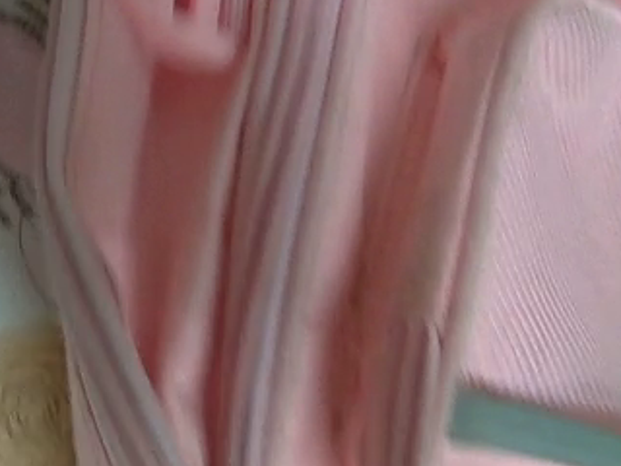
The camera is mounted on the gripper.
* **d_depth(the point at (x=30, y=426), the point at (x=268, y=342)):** 3.1 cm
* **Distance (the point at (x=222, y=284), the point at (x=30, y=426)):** 6.5 cm
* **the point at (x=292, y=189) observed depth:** 12.9 cm
